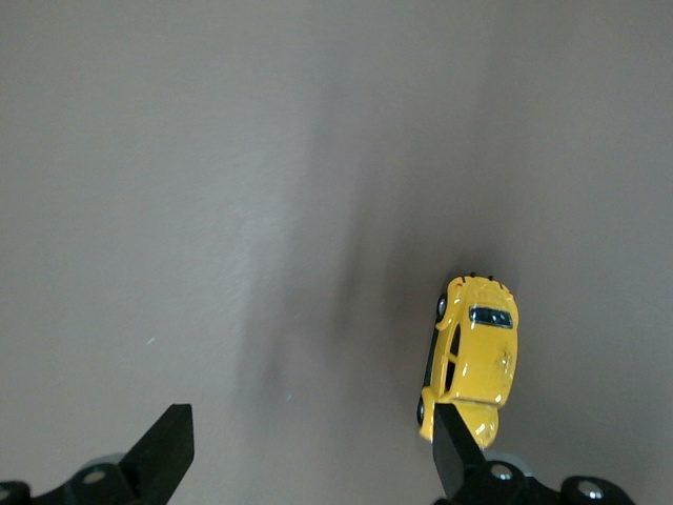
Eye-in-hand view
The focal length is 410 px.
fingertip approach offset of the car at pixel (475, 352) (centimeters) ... 6.8
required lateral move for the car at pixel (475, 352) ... right
